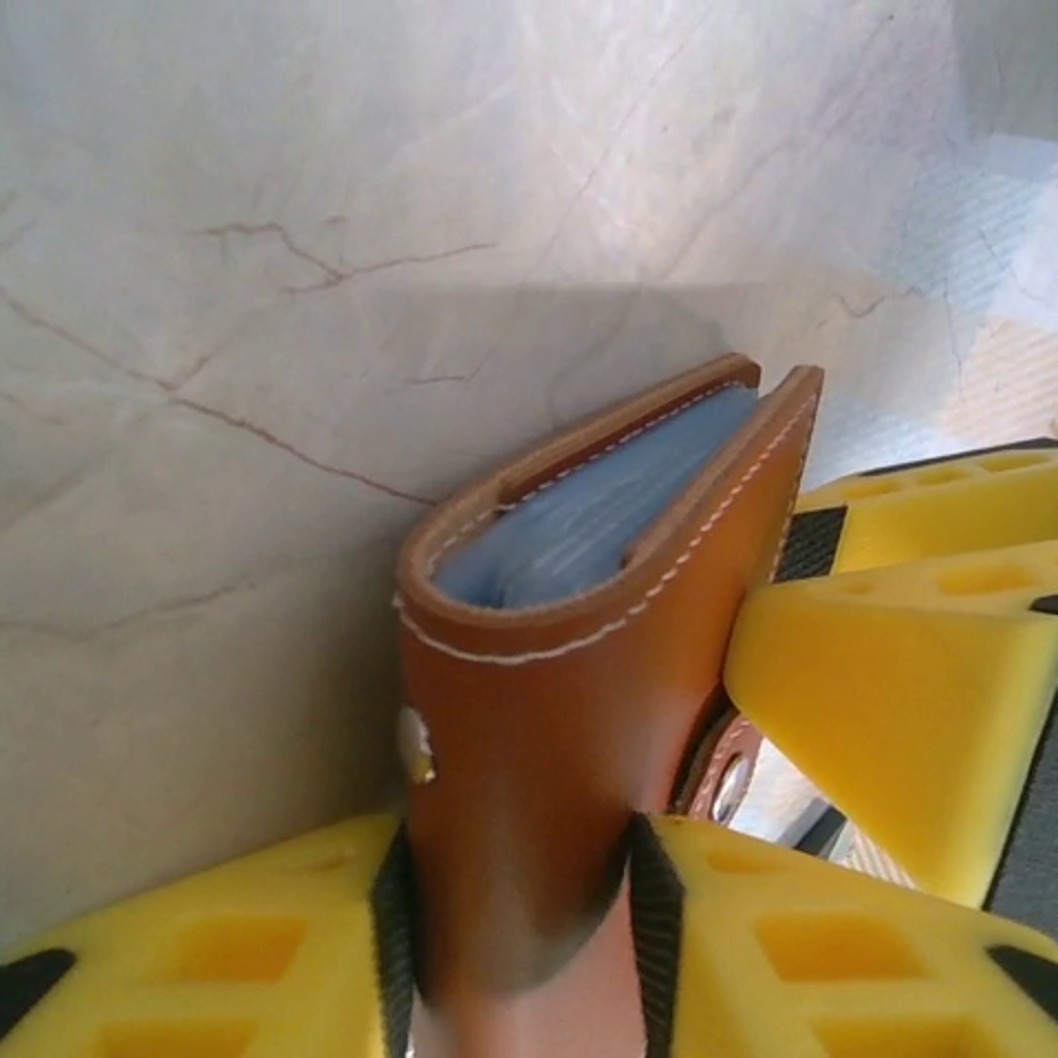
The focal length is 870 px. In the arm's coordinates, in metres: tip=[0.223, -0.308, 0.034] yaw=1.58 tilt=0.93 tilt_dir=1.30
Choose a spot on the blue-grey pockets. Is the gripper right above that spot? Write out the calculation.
Blue-grey pockets: pixel (580, 519)
Going straight down, the gripper lands at: (530, 859)
Offset right in the picture ≈ 0.012 m
Offset up in the picture ≈ 0.036 m
Picture right, in the arm's axes = (cos(yaw), sin(yaw)) = (cos(1.58), sin(1.58)) = (-0.009, 1.000)
Picture up, in the arm's axes = (-sin(yaw), cos(yaw)) = (-1.000, -0.009)
Move = offset right · picture right + offset up · picture up = 0.012 · (-0.009, 1.000) + 0.036 · (-1.000, -0.009) = (-0.036, 0.012) m
New position = tip + move = (0.223, -0.308) + (-0.036, 0.012) = (0.187, -0.296) m
Length of the move = √((-0.036)² + 0.012²) = 0.038 m
Lined up (within 0.02 m)? 0.038 ≥ 0.02, so no
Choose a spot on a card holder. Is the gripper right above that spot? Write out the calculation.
Card holder: pixel (580, 662)
Going straight down, the gripper lands at: (530, 859)
Offset right in the picture ≈ -0.002 m
Offset up in the picture ≈ 0.036 m
Picture right, in the arm's axes = (cos(yaw), sin(yaw)) = (cos(1.58), sin(1.58)) = (-0.009, 1.000)
Picture up, in the arm's axes = (-sin(yaw), cos(yaw)) = (-1.000, -0.009)
Move = offset right · picture right + offset up · picture up = -0.002 · (-0.009, 1.000) + 0.036 · (-1.000, -0.009) = (-0.036, -0.002) m
New position = tip + move = (0.223, -0.308) + (-0.036, -0.002) = (0.187, -0.310) m
Length of the move = √((-0.036)² + (-0.002)²) = 0.036 m
Lined up (within 0.02 m)? 0.036 ≥ 0.02, so no
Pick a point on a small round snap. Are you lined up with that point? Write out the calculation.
Small round snap: pixel (415, 746)
Going straight down, the gripper lands at: (530, 859)
Offset right in the picture ≈ -0.012 m
Offset up in the picture ≈ 0.028 m
Picture right, in the arm's axes = (cos(yaw), sin(yaw)) = (cos(1.58), sin(1.58)) = (-0.009, 1.000)
Picture up, in the arm's axes = (-sin(yaw), cos(yaw)) = (-1.000, -0.009)
Move = offset right · picture right + offset up · picture up = -0.012 · (-0.009, 1.000) + 0.028 · (-1.000, -0.009) = (-0.028, -0.012) m
New position = tip + move = (0.223, -0.308) + (-0.028, -0.012) = (0.195, -0.320) m
Length of the move = √((-0.028)² + (-0.012)²) = 0.030 m
Lined up (within 0.02 m)? 0.030 ≥ 0.02, so no
